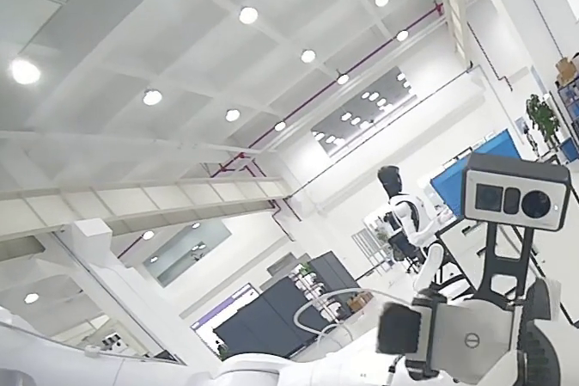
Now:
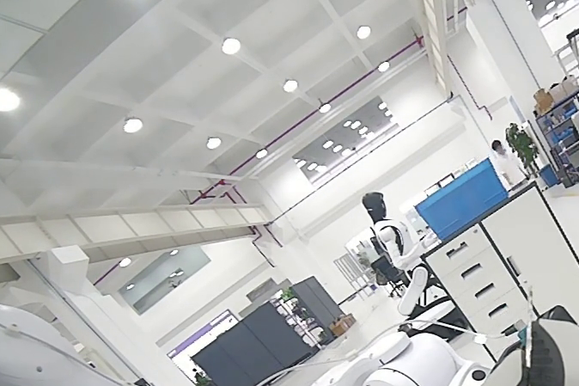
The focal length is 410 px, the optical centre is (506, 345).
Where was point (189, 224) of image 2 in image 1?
[210, 198]
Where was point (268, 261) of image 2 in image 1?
[287, 235]
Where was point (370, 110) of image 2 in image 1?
[389, 81]
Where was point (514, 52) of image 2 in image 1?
[537, 19]
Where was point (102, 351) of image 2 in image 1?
[127, 323]
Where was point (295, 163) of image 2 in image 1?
[314, 136]
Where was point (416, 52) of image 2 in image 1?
[435, 20]
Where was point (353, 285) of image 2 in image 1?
[371, 261]
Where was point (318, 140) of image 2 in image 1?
[336, 112]
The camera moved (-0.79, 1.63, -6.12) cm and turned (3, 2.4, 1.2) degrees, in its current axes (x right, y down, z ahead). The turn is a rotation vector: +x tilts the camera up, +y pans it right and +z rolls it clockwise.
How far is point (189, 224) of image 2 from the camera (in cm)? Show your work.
In image 1: (210, 198)
Lens distortion: too large to triangulate
Depth ≈ 623.4 cm
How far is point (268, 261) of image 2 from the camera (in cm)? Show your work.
In image 1: (287, 235)
Lens distortion: too large to triangulate
Depth ≈ 692.5 cm
